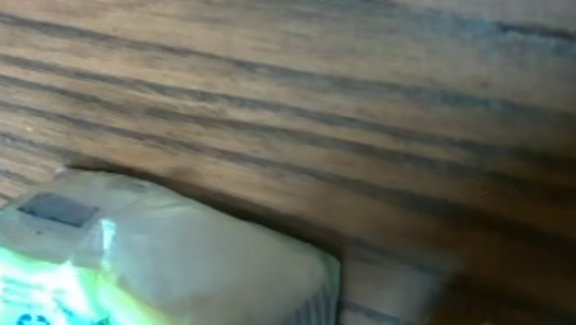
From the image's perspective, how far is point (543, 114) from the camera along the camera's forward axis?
0.207 ft

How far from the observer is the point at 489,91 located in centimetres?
6.5

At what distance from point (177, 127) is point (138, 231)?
0.016m

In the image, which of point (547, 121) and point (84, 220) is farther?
point (84, 220)

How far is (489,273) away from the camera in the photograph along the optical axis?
0.073 m

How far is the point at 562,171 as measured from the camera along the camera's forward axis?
65 millimetres

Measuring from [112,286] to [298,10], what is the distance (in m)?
0.041

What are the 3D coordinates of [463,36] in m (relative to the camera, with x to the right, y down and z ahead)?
(0.018, -0.013, 0.063)

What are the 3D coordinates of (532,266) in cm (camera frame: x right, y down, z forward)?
(2.9, 1.2, 7.0)

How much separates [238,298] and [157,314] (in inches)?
0.40

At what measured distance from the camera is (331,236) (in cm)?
8.2

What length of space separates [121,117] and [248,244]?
2.8 cm

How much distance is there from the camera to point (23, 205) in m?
0.088

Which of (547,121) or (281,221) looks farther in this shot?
(281,221)

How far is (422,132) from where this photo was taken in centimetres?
7.0

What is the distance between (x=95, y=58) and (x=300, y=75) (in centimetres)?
3.2

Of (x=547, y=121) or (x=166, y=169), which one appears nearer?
(x=547, y=121)

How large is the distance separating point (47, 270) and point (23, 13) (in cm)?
3.9

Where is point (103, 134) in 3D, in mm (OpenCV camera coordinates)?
(-29, -4, 93)

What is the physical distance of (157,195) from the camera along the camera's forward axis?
3.59 inches

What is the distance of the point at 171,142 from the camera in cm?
8.7
